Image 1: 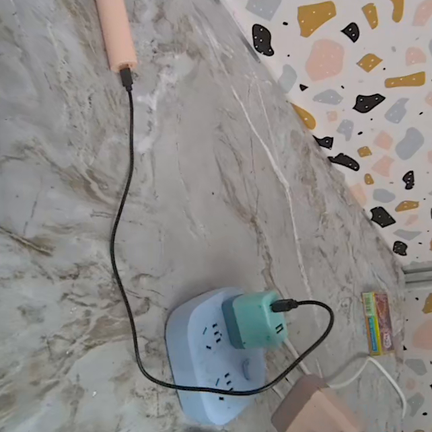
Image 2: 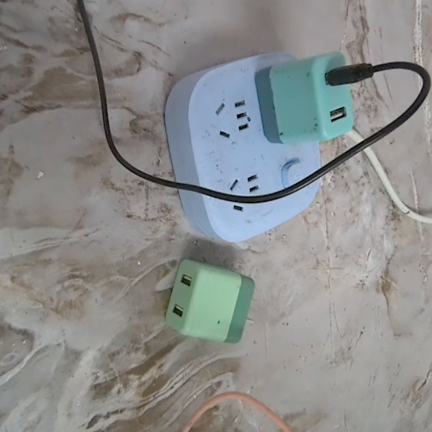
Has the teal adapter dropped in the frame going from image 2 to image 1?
yes
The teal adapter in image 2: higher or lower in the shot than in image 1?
higher
